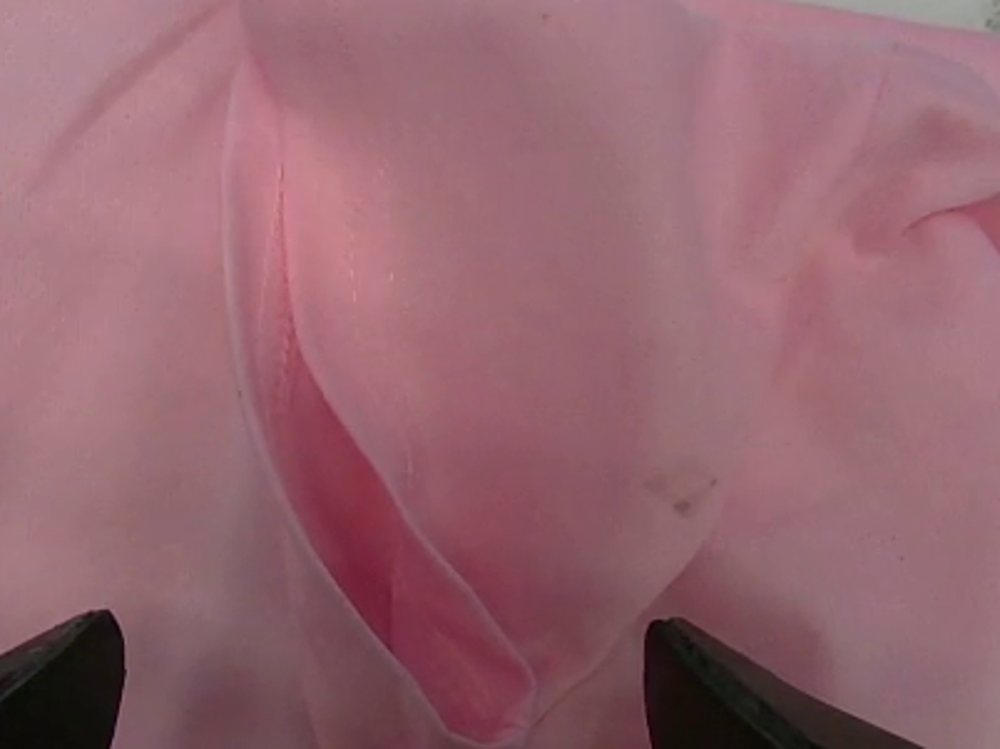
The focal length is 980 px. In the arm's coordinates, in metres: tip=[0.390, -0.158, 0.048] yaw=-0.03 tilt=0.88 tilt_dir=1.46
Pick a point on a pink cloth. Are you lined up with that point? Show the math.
Pink cloth: pixel (399, 309)
Spot straight below the gripper: (383, 630)
Error right in the image ≈ 0.002 m
Error up in the image ≈ 0.053 m
Image right, in the arm's axes = (cos(yaw), sin(yaw)) = (cos(-0.03), sin(-0.03)) = (1.000, -0.030)
Image up, in the arm's axes = (-sin(yaw), cos(yaw)) = (0.030, 1.000)
Move = error right × image right + error up × image up = 0.002 × (1.000, -0.030) + 0.053 × (0.030, 1.000) = (0.004, 0.053) m
Goal = tip + move = (0.390, -0.158) + (0.004, 0.053) = (0.394, -0.105) m
Length of the move = √(0.004² + 0.053²) = 0.053 m
Lined up (within 0.02 m)? 0.053 ≥ 0.02, so no
